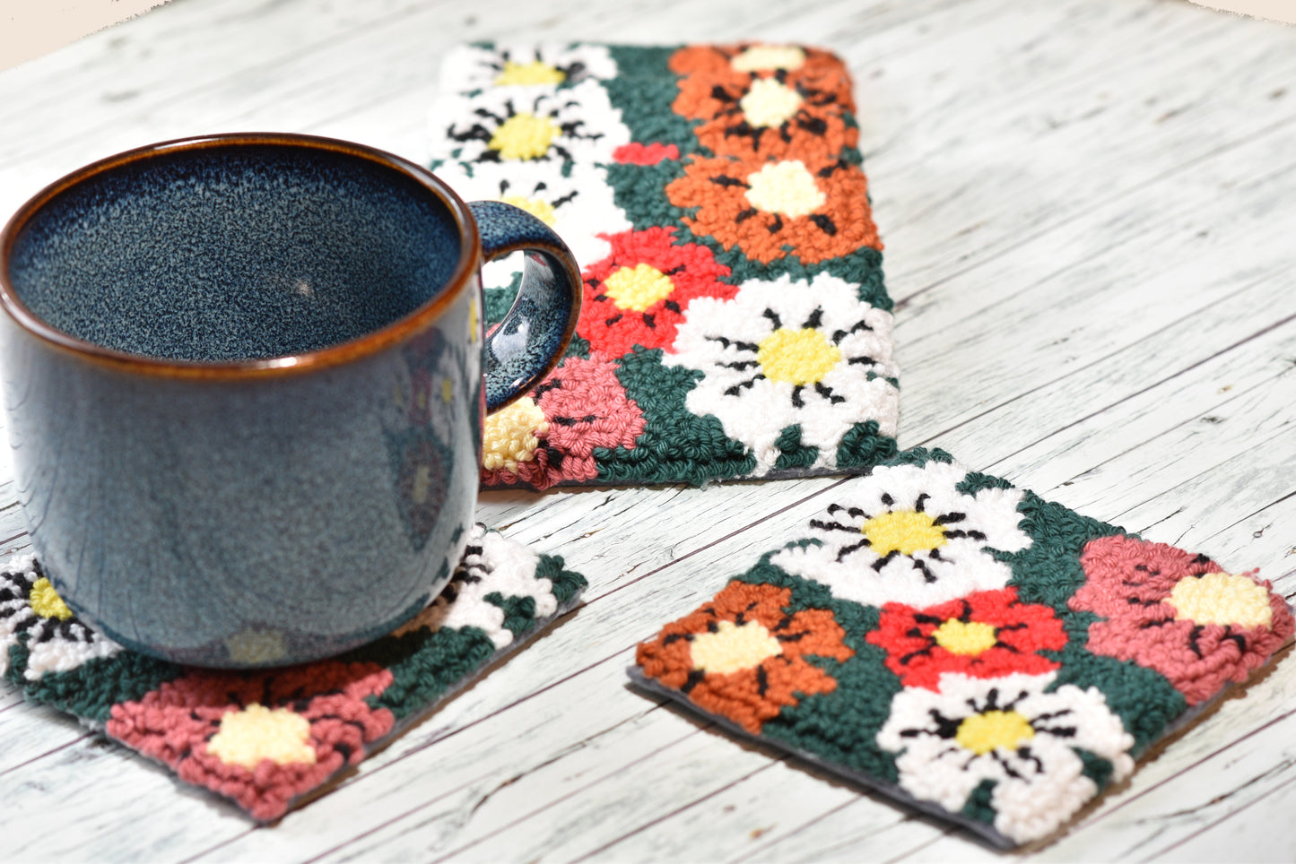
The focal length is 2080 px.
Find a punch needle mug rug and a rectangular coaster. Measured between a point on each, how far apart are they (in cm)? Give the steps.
Punch needle mug rug: pixel (683, 258), depth: about 56.0 cm
Rectangular coaster: pixel (967, 646), depth: about 43.9 cm
Difference in the image plane: about 10.9 cm
Depth difference = 56.0 - 43.9 = 12.1 cm
Total distance = sqrt(difference in the image plane^2 + depth difference^2) = sqrt(10.9^2 + 12.1^2) = 16.3 cm
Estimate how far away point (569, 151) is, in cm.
60.4
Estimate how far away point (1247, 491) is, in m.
0.494
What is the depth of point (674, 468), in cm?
49.5
